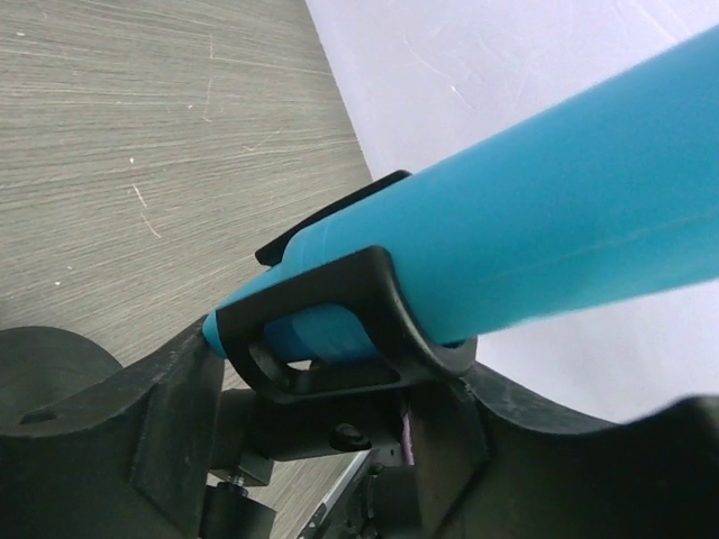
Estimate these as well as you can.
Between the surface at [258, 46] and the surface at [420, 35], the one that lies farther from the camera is the surface at [420, 35].
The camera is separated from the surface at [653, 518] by 4.4cm.
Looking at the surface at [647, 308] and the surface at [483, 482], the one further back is the surface at [647, 308].
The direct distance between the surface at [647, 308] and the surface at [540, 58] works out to 31.1cm.
